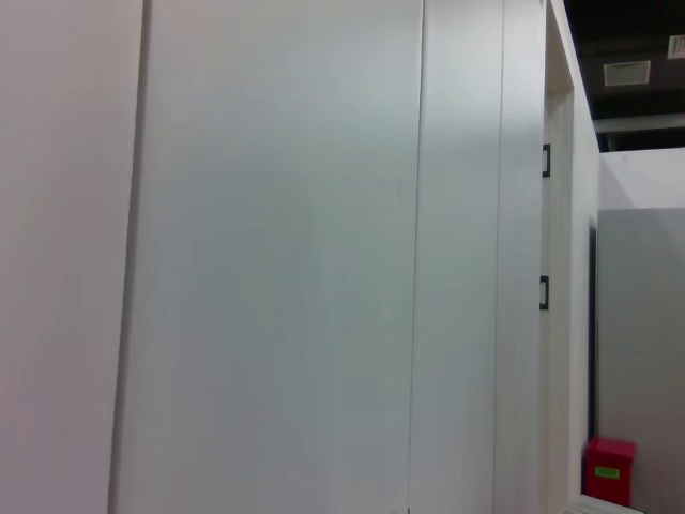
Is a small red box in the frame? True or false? True
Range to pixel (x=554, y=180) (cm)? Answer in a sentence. Pixel (x=554, y=180) sits about 201 cm away.
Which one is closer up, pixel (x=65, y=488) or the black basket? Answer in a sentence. I don't see the black basket anywhere in the frame.
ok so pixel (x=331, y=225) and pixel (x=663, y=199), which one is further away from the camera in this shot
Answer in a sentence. Pixel (x=663, y=199) is the farther one.
